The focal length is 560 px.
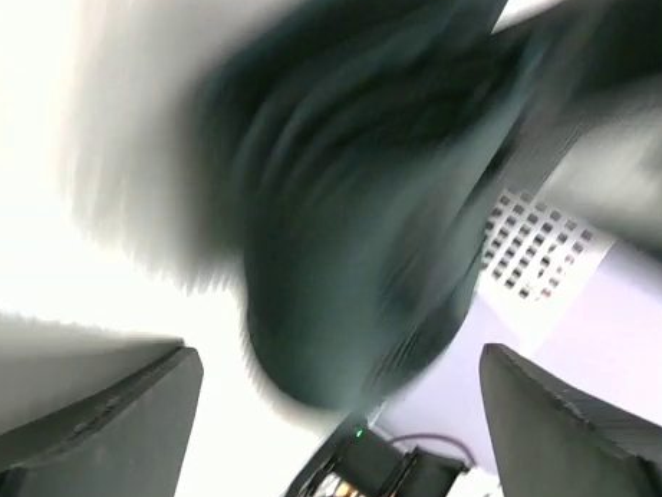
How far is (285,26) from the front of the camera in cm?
10.9

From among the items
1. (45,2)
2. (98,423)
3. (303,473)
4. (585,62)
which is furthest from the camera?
(303,473)

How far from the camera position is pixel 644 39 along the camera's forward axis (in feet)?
0.42

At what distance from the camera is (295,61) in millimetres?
113

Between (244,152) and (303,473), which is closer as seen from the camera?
(244,152)

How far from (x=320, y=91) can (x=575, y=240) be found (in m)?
0.37

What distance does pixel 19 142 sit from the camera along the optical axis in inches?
2.81

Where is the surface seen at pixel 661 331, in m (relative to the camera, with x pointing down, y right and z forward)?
(0.099, 0.400, 0.667)

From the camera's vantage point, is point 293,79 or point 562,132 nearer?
point 293,79

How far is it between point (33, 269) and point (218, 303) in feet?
0.23

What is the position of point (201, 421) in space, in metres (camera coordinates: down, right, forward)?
(0.060, -0.045, 0.192)

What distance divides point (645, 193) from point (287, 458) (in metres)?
0.34

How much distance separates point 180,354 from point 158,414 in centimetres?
2.1

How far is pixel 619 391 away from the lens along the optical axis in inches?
27.34

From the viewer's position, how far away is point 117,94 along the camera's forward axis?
0.08m

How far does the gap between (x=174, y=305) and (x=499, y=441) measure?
0.272ft

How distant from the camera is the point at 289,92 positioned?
0.11m

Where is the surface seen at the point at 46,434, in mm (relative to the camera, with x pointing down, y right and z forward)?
(29, -44, 86)

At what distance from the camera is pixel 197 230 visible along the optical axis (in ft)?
0.40

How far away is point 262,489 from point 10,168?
1.149ft

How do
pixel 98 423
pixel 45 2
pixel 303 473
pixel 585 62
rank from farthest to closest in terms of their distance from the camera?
pixel 303 473 → pixel 585 62 → pixel 98 423 → pixel 45 2

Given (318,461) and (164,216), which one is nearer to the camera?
(164,216)

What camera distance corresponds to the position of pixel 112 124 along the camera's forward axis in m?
0.08
